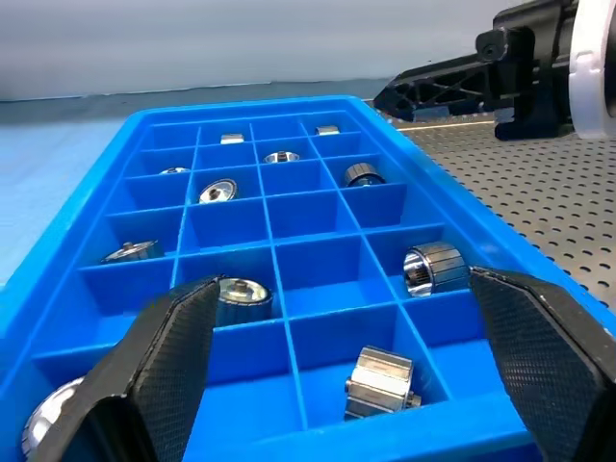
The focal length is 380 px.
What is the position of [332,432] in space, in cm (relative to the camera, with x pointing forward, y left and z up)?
(11.4, -0.7, -6.0)

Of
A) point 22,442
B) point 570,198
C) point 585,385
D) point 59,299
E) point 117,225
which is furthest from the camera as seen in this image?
point 570,198

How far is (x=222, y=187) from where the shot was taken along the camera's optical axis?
27.0 cm

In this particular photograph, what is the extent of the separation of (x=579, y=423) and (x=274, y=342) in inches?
5.05

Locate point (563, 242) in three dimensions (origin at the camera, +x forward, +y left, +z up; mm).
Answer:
(294, -198, -7)

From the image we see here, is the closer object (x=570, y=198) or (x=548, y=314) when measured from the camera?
(x=548, y=314)

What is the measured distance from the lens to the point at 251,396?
176 millimetres

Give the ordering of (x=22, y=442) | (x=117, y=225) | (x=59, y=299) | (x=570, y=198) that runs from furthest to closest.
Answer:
1. (x=570, y=198)
2. (x=117, y=225)
3. (x=59, y=299)
4. (x=22, y=442)

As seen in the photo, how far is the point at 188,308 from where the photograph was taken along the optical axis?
3.16 inches

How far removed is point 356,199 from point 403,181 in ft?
0.121

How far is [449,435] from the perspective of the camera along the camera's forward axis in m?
0.111

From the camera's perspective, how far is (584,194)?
354 millimetres

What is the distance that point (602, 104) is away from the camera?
0.156 metres

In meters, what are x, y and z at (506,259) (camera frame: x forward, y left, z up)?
(0.170, -0.088, -0.012)

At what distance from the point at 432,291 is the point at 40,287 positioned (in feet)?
0.612

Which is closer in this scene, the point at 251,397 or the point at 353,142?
the point at 251,397

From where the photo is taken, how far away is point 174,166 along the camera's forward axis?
31.6 cm

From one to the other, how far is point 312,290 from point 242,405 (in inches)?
3.14

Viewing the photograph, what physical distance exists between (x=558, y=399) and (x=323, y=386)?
0.413ft

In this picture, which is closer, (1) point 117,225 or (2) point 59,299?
(2) point 59,299

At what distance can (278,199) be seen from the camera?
0.829 feet

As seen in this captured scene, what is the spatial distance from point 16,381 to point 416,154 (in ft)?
0.799

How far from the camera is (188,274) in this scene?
0.669ft
